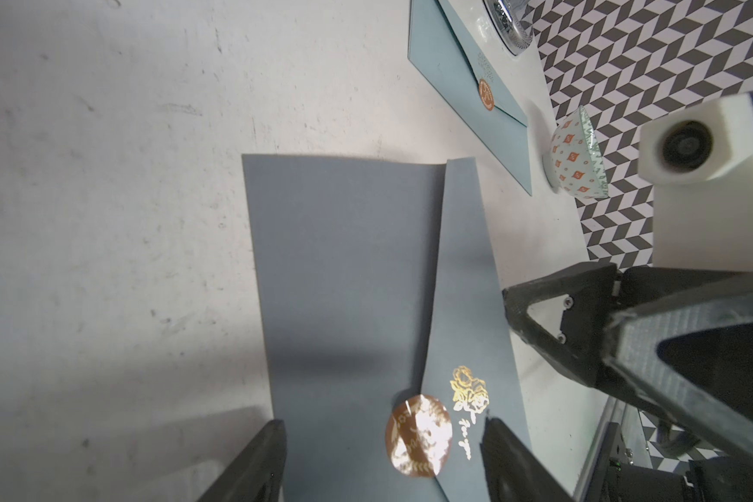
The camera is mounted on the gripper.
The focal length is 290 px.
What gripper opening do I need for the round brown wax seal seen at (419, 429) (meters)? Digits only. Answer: 0.030
